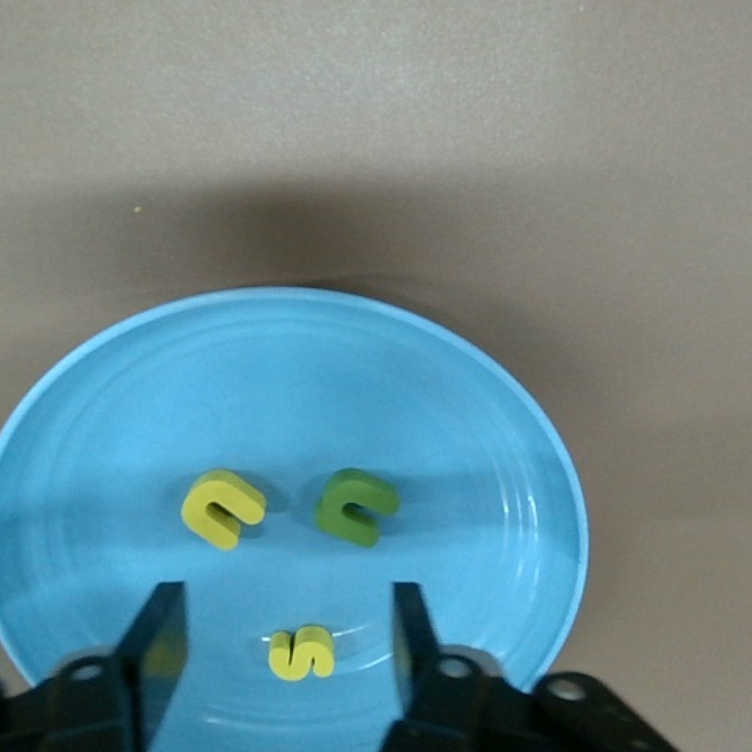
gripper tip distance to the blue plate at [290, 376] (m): 0.07
